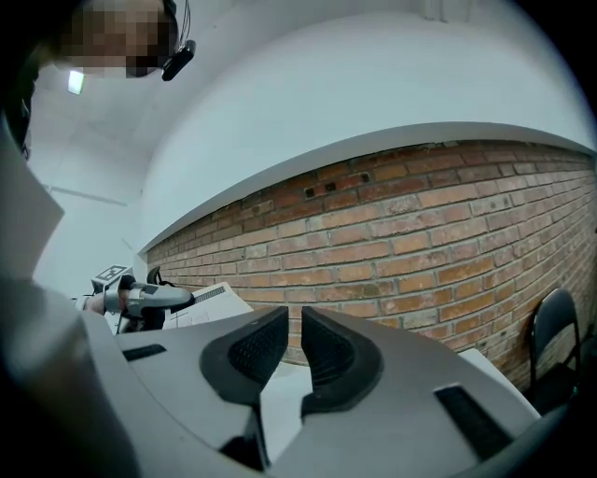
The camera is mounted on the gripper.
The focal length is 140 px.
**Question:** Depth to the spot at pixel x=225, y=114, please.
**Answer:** 0.550 metres

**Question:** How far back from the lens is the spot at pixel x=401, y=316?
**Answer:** 0.330 metres

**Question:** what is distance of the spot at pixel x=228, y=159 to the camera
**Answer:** 0.479 metres

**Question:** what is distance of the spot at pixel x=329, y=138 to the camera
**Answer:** 0.324 metres

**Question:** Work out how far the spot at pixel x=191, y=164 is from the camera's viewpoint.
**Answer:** 0.623 metres

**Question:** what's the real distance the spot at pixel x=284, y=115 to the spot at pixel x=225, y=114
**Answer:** 0.440 metres

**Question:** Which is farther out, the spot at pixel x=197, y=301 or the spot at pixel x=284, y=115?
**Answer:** the spot at pixel x=284, y=115

